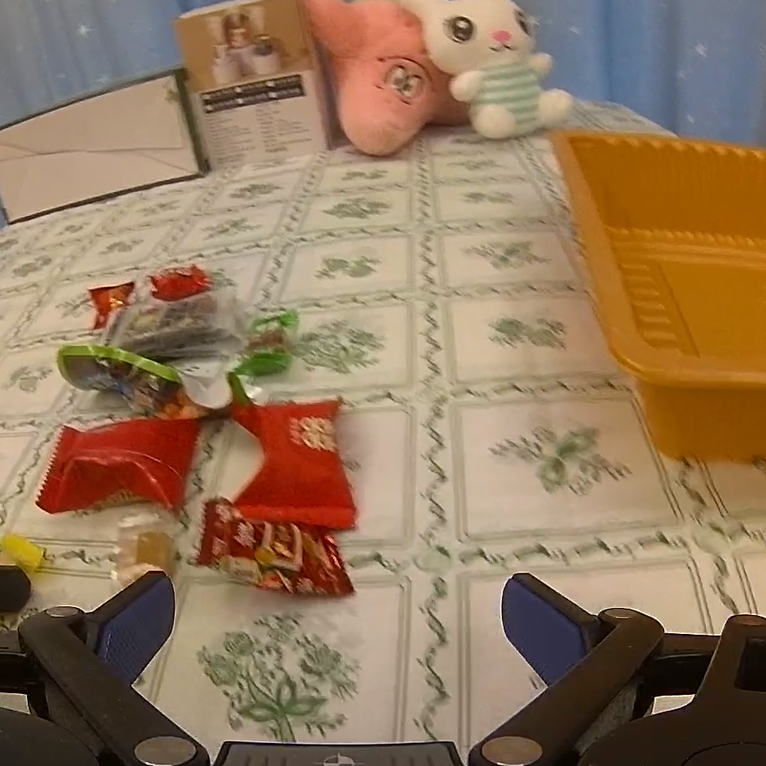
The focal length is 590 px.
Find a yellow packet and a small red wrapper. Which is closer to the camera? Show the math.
Yellow packet: pixel (22, 552), depth ~ 22.0 cm
Small red wrapper: pixel (272, 548), depth ~ 18.9 cm
Comparison: 18.9 < 22.0
Closer to the camera: small red wrapper
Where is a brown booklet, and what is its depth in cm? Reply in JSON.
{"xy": [253, 83], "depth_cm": 52.5}
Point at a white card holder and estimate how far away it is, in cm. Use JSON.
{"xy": [86, 152], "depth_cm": 56.3}
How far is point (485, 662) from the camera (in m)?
0.168
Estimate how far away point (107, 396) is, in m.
0.307
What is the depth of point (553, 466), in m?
0.219
